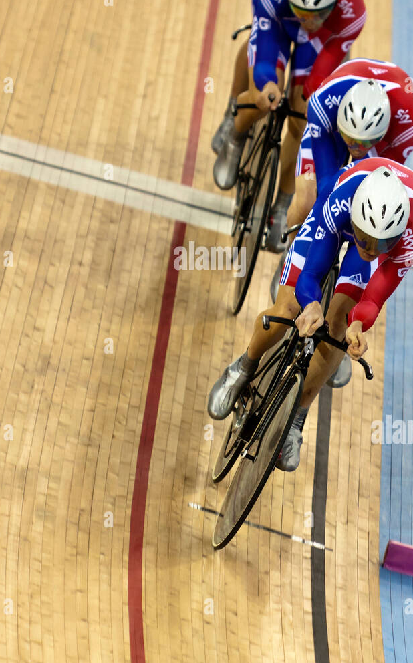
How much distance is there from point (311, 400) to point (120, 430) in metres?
1.29

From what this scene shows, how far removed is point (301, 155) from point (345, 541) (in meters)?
1.75

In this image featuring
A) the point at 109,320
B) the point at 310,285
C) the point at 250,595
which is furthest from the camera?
the point at 109,320

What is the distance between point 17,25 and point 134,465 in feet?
13.1

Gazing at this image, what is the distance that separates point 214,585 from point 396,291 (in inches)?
109

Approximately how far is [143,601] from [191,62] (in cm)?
469

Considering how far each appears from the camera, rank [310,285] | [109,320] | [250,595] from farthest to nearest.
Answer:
[109,320]
[250,595]
[310,285]

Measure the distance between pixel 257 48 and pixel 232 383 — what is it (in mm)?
1598

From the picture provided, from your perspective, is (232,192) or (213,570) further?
(232,192)

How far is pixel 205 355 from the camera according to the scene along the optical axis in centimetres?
812

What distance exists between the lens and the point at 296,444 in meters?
6.41

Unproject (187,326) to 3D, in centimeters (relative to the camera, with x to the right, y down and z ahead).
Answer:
(-9, -2, 828)

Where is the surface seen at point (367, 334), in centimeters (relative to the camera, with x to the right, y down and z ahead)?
(83, 2, 867)

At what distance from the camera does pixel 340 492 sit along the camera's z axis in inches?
299

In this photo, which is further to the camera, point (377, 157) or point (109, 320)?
point (109, 320)

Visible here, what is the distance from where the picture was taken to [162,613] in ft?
21.8

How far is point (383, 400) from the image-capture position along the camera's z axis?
27.1 feet

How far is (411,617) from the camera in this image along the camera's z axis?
7.19 m

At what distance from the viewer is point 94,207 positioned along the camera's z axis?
8949 mm

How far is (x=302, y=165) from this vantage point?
6.72 meters

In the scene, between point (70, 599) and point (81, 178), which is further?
point (81, 178)

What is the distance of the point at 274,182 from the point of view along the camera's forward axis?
23.5 feet

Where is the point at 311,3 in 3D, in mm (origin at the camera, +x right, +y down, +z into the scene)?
(421, -1314, 6696)
